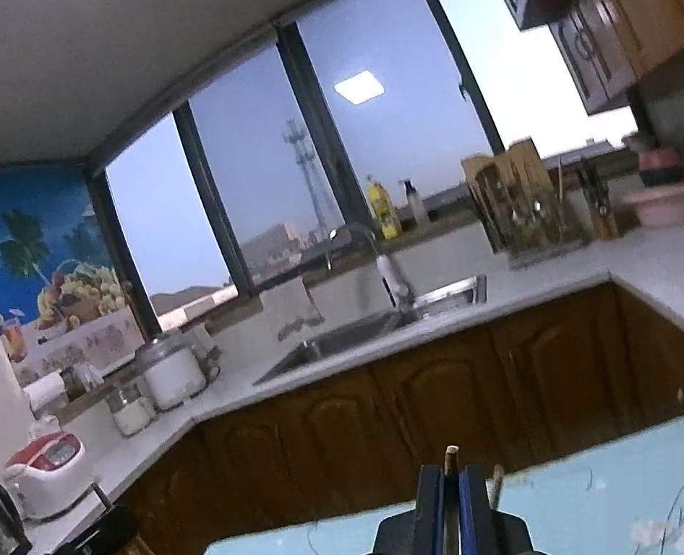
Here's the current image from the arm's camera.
Q1. i need the depth for the spot at pixel (199, 351)
Answer in feet.
A1. About 6.0 ft

Q2. i need the depth for the spot at pixel (481, 163)
Answer in feet.
A2. About 4.5 ft

Q3. Quick check: how far is the spot at pixel (493, 365) from the spot at pixel (105, 363)? Answer in feet.
A3. About 5.5 ft

Q4. How far away from the viewer does the spot at pixel (493, 365) sit? Answer in feet.
A4. About 3.5 ft

Q5. Which of the spot at pixel (105, 363) and the spot at pixel (622, 72) is at the front, depth-wise?
A5. The spot at pixel (622, 72)

Q6. How much further from the camera does the spot at pixel (165, 204) appear to be than the spot at pixel (474, 415)? Answer in feet.
A6. About 3.1 ft

Q7. In the actual world, the spot at pixel (481, 163) is how far from the spot at pixel (165, 204)? Answer in feet.
A7. About 4.8 ft

